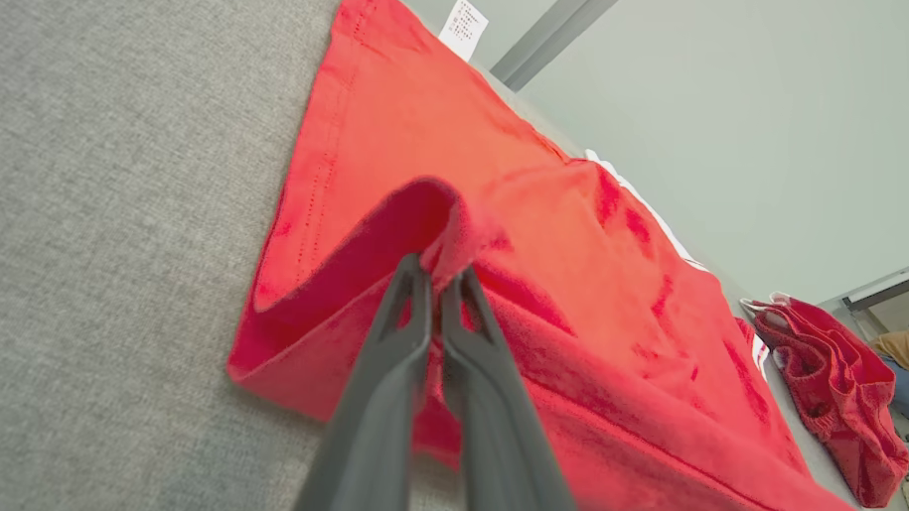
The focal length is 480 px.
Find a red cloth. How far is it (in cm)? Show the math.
Location: (840, 381)
Edge pixels: (800, 300), (894, 492)
Apparent size = √((894 - 800)² + (492 - 300)²) = 214 px
Physical size ≈ 17.7 cm
Distance = focal length · physical size / apparent size = 480 · 17.7 / 214 = 39.7 cm
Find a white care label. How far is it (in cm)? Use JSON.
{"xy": [465, 24], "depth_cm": 30.2}
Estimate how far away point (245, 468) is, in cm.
12.5
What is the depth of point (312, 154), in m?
0.184
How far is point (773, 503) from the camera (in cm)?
17.9
